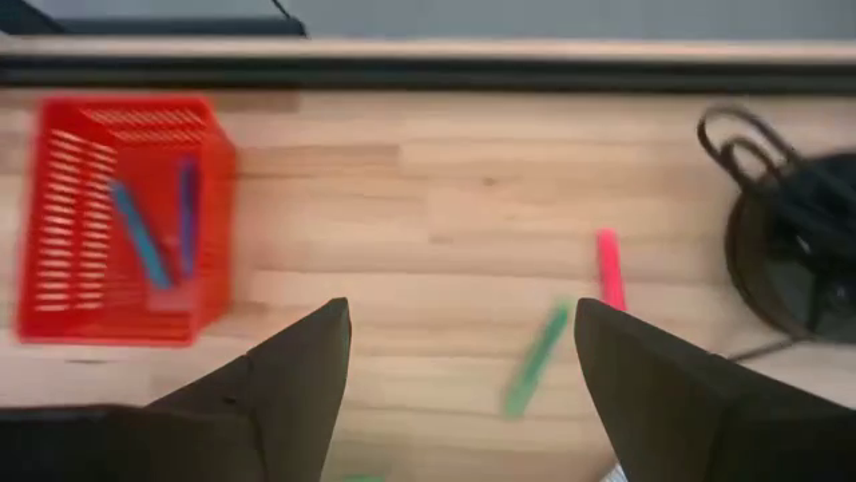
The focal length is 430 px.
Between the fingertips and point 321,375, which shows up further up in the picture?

the fingertips

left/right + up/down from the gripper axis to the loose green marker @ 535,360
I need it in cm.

right 6.5, then down 12.1

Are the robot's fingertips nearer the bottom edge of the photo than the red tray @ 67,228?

yes

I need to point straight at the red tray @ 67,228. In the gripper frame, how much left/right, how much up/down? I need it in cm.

left 24.5, then down 3.4

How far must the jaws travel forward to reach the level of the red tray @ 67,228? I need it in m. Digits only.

0.171

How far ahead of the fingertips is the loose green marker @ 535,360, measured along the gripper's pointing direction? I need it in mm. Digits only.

149

